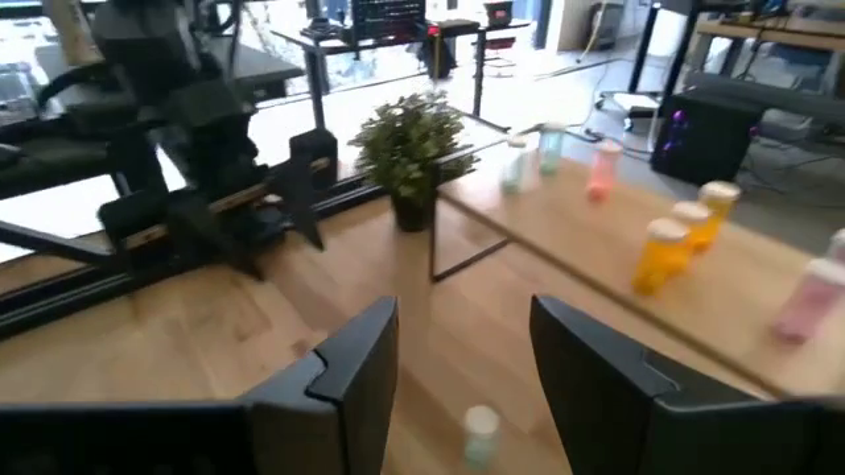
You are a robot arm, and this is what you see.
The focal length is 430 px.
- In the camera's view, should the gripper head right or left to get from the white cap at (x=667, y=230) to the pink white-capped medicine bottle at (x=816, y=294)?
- Right
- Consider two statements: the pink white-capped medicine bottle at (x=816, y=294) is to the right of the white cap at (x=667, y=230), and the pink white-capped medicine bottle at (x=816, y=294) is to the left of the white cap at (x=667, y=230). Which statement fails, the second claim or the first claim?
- The second claim
